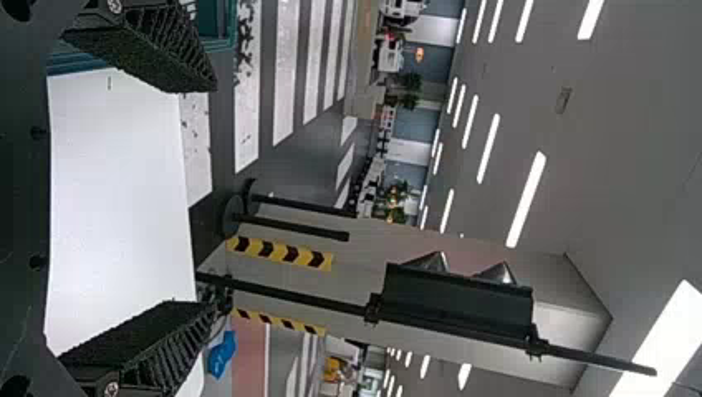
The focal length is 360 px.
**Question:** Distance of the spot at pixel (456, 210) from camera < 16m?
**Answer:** Yep

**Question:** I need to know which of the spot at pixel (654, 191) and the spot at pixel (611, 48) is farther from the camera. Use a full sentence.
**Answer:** Measured from the camera, the farther of the spot at pixel (654, 191) and the spot at pixel (611, 48) is the spot at pixel (611, 48).

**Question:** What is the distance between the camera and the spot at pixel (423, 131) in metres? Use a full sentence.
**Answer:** The estimated depth of the spot at pixel (423, 131) from the camera is 14.45m.

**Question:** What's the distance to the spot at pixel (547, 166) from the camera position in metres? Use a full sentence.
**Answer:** The distance between the camera and the spot at pixel (547, 166) comes out to 3.76m.

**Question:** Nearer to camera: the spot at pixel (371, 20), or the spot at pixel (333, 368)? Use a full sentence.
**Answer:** Between the spot at pixel (371, 20) and the spot at pixel (333, 368), the one more in the foreground is the spot at pixel (371, 20).

